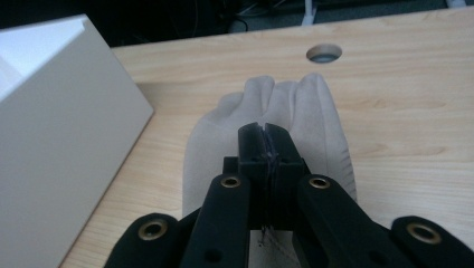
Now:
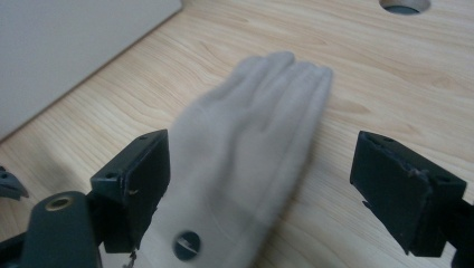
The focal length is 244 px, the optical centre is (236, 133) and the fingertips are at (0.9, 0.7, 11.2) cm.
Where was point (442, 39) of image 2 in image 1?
[362, 73]
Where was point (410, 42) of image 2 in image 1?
[344, 82]
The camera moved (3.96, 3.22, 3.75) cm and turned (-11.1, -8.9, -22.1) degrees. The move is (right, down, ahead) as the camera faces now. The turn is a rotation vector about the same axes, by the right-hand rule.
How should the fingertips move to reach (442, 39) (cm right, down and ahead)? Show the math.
In image 1: (362, 73)
Lens distortion: small
Without the rotation = (362, 73) rotated by (11.1, 8.9, 22.1) degrees = (448, 82)
Parallax in y = 82 - 39 = 43 px
Pixels from centre = 82 - 133 = -51 px
Depth = (focal length * move down - pixels from centre * move ahead) / parallax = (244 * 3.22 - (-51) * 3.75) / 43 = (785.68 - (-191.25)) / 43 = 976.93 / 43 = 22.7 cm
Right of the camera ~ 19.3 cm
Down from the camera ~ -8.9 cm
From the fingertips = (right, down, depth) - fingertips = (19.3, -8.9, 22.7) - (0.9, 0.7, 11.2) = (18.4, -9.6, 11.5) cm
Is that point where the fingertips would close? no
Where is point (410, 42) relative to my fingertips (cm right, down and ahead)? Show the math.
In image 1: (344, 82)
Lens distortion: small
Without the rotation = (344, 82) rotated by (11.1, 8.9, 22.1) degrees = (422, 84)
Parallax in y = 84 - 42 = 42 px
Pixels from centre = 84 - 133 = -49 px
Depth = (focal length * move down - pixels from centre * move ahead) / parallax = (244 * 3.22 - (-49) * 3.75) / 42 = (785.68 - (-183.75)) / 42 = 969.43 / 42 = 23.1 cm
Right of the camera ~ 16.7 cm
Down from the camera ~ -8.7 cm
From the fingertips = (right, down, depth) - fingertips = (16.7, -8.7, 23.1) - (0.9, 0.7, 11.2) = (15.8, -9.4, 11.9) cm
Is that point where the fingertips would close? no
